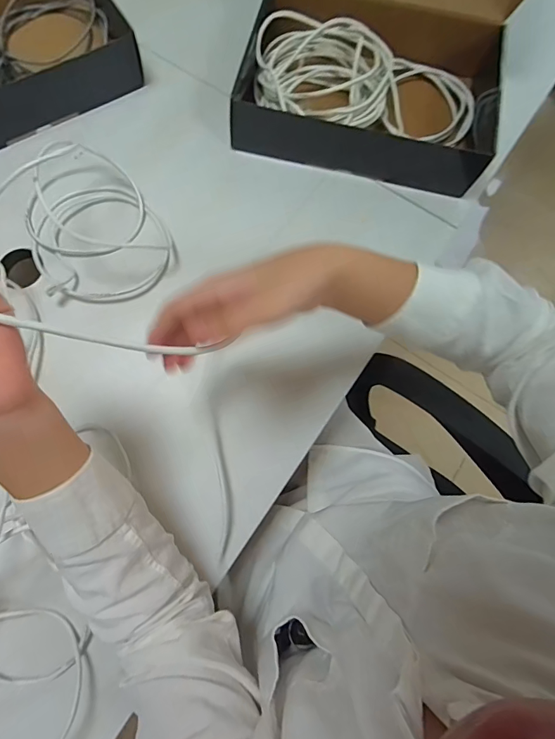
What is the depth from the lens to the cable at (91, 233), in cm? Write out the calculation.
Edges: (86, 147), (86, 303)
Actual span across the line of sight ≈ 20.9 cm
Span in pixels = 303 - 147 = 156 px
Focal length ≈ 400 px
Depth = focal length × actual span / span in pixels = 400 × 20.9 / 156 = 53.6 cm
